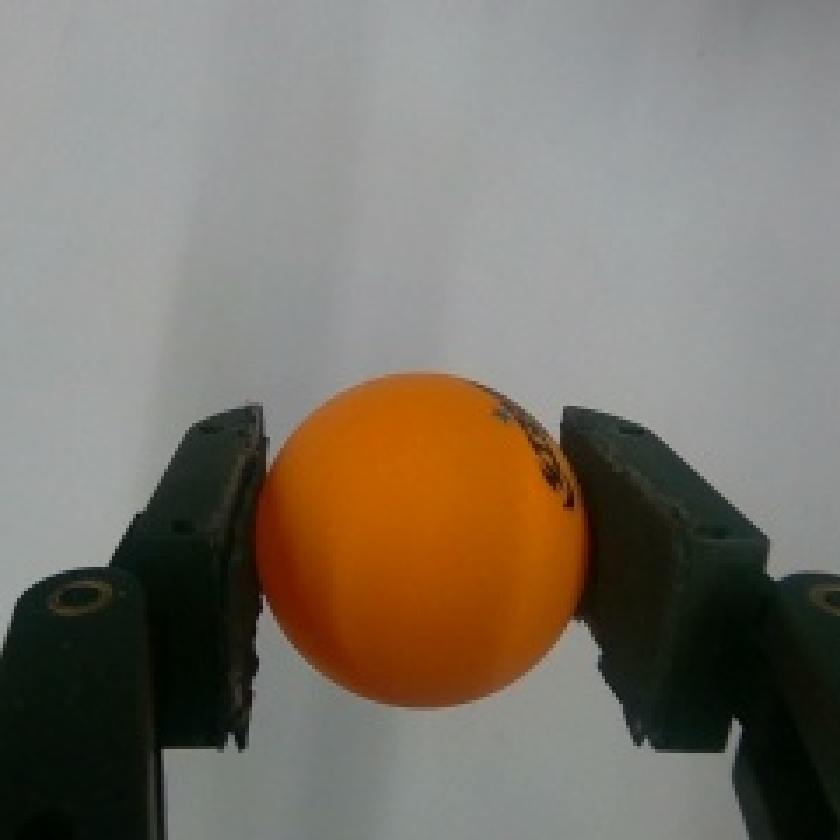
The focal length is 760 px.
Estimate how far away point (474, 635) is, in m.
0.07
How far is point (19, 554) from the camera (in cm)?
32.2
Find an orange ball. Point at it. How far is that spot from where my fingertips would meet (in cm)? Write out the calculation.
Where the fingertips would meet: pixel (411, 470), depth ≈ 11.4 cm
Orange ball: pixel (421, 526), depth ≈ 7.0 cm
Forward = object depth − fingertip depth = 7.0 − 11.4 = -4.4 cm
Right of the fingertips ≈ -0.3 cm
Down from the fingertips ≈ 0.2 cm
Distance = √(forward² + right² + down²) = √((-4.4)² + (-0.3)² + 0.2²) = 4.4 cm
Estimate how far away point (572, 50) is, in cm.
29.3
